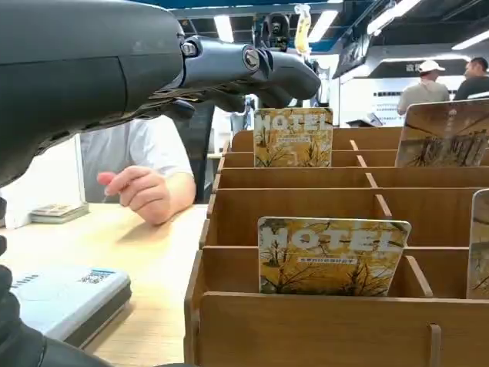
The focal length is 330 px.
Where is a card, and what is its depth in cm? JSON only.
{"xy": [332, 257], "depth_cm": 10.7}
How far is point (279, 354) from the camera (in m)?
0.115
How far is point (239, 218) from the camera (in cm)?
17.1
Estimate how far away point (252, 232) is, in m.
0.171
